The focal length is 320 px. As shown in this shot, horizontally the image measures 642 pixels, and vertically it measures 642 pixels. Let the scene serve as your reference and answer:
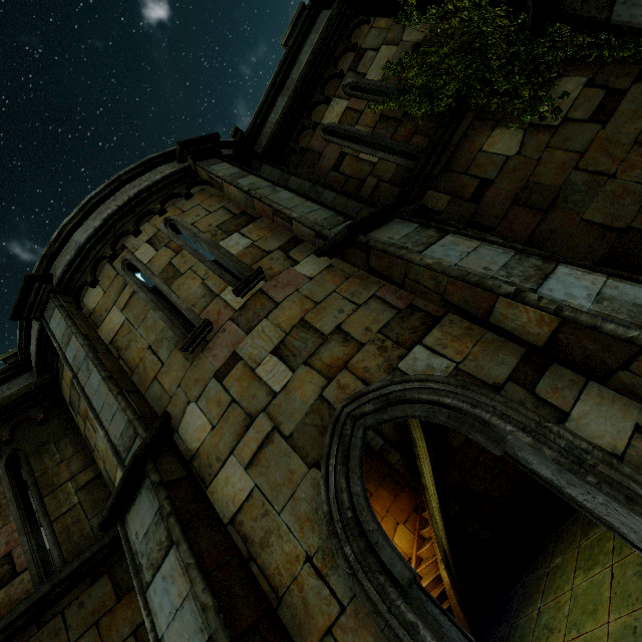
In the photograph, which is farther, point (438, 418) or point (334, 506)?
point (438, 418)

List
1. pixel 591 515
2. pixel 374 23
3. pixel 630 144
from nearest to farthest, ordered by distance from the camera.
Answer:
pixel 591 515 → pixel 630 144 → pixel 374 23

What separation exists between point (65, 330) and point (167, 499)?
3810 millimetres

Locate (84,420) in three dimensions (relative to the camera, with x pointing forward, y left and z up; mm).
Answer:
(5629, 4143, -1750)

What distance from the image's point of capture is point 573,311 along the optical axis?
8.59 feet

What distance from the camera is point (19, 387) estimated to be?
253 inches

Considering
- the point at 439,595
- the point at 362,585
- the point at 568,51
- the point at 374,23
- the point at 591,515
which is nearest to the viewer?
the point at 362,585

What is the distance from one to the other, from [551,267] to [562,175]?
2.15 metres

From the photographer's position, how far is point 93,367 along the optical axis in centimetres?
468

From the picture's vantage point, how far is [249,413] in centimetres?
359

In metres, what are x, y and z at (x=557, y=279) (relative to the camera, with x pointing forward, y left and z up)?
(3.00, -2.21, 0.39)

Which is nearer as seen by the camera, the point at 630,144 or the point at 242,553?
the point at 242,553

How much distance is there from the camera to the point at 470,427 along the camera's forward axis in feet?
9.86

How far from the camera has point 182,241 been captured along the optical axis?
5.32 m

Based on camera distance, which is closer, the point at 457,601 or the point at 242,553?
the point at 242,553

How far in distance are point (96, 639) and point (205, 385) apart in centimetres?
334

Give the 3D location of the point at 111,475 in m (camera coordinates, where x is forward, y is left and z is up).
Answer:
(5.04, 3.28, -2.43)

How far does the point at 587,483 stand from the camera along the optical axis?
2.38 m

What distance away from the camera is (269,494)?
3.19 metres

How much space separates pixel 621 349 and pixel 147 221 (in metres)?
6.82

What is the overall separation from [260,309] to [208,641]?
317 cm

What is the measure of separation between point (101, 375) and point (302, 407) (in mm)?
3070

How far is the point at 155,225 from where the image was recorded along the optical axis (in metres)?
5.78
